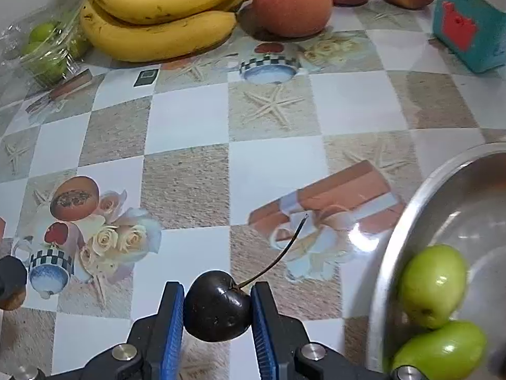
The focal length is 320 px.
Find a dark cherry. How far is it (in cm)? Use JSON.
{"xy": [218, 313], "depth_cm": 11.4}
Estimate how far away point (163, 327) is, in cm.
8.7
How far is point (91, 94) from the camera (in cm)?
30.0
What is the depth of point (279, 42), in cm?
26.5
